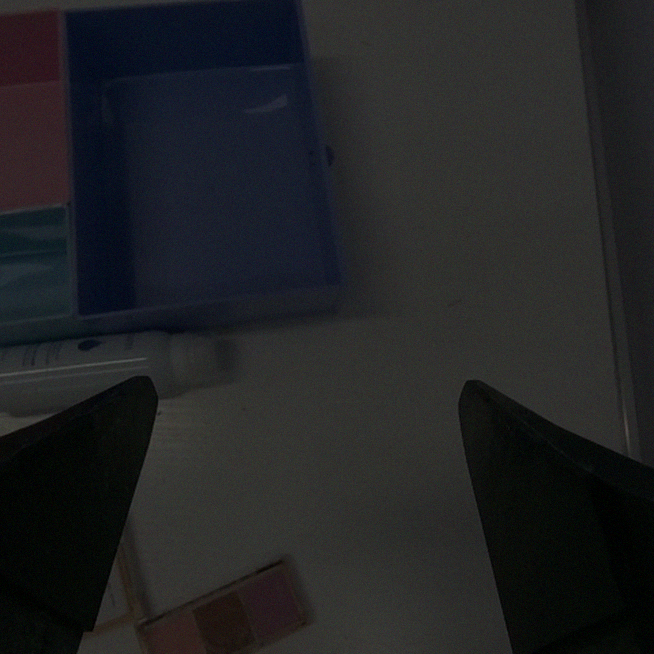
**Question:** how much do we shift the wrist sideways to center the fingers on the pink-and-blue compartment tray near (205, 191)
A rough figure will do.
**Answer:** For the pink-and-blue compartment tray near (205, 191): 9 cm to the left.

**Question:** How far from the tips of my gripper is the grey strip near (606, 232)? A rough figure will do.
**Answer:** Estimated at 38 cm.

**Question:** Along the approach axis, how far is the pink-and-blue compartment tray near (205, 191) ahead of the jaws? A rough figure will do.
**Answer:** 26 cm more.

